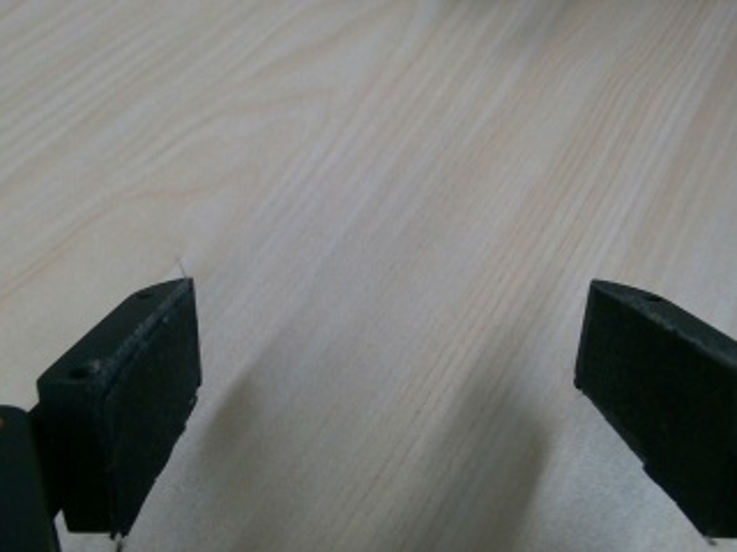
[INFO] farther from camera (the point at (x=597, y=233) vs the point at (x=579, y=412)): The point at (x=597, y=233).
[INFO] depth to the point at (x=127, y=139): 5.8 inches.
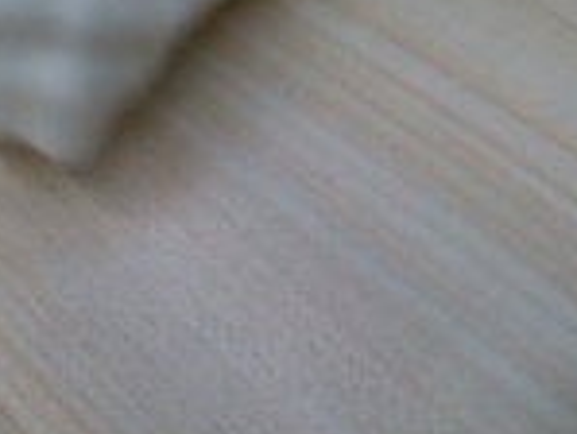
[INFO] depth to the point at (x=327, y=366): 4.1 inches.
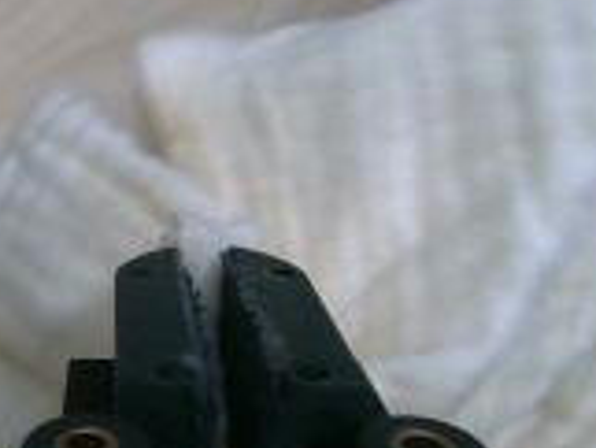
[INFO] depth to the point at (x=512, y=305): 6.0 inches.
